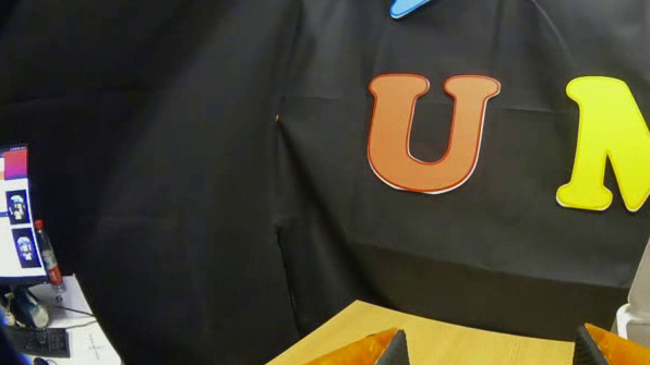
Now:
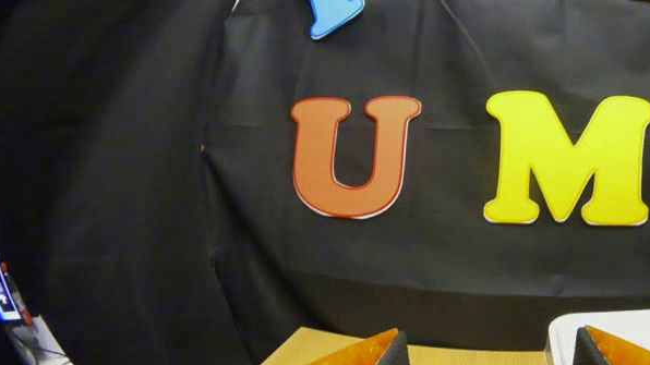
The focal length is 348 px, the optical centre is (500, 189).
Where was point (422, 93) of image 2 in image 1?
[502, 74]
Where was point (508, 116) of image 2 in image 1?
[588, 101]
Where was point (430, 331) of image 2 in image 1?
[488, 313]
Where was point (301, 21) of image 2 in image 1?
[381, 0]
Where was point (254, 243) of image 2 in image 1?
[320, 213]
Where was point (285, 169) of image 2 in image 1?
[359, 141]
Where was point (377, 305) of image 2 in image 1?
[438, 283]
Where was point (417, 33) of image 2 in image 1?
[497, 16]
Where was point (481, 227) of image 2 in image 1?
[553, 210]
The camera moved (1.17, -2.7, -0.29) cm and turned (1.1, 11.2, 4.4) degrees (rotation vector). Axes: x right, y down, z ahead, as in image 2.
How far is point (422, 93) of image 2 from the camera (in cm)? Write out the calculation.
In image 1: (502, 74)
Lens distortion: too large to triangulate
Estimated depth ≈ 69.7 cm
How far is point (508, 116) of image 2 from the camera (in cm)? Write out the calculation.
In image 1: (588, 101)
Lens distortion: too large to triangulate
Estimated depth ≈ 69.1 cm
